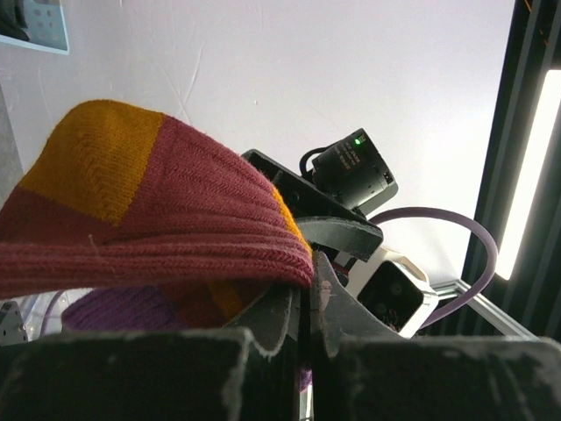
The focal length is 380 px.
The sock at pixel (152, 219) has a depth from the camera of 0.13 meters.
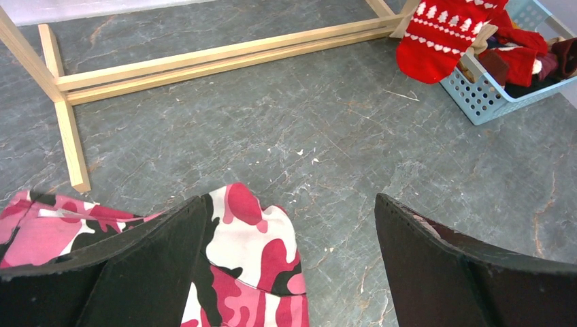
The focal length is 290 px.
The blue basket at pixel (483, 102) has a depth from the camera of 0.50 meters.
